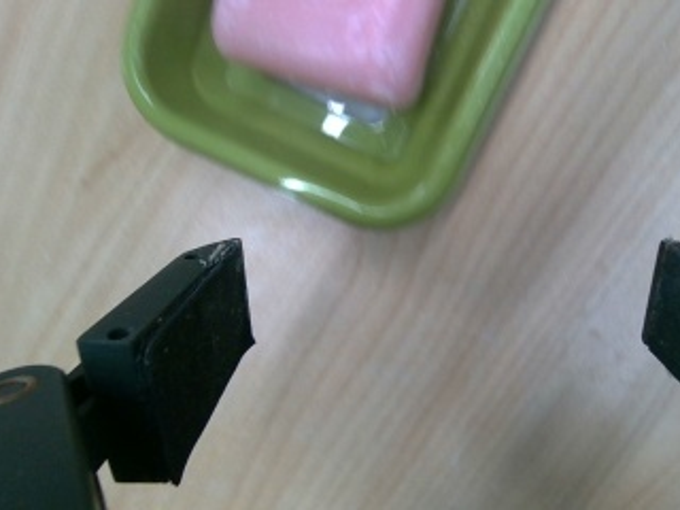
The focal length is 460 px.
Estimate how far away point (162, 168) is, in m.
0.159
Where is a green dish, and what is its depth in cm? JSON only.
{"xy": [375, 173], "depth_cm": 13.5}
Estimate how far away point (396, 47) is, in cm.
10.5
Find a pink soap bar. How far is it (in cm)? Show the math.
Position in the image: (347, 47)
Endpoints: (224, 54), (428, 54)
Apparent size = 428 − 224 = 204 px
Actual size ≈ 5.0 cm
Depth = focal length × actual size ÷ apparent size = 460 × 5.0 ÷ 204 = 11.3 cm
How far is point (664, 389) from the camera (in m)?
0.163
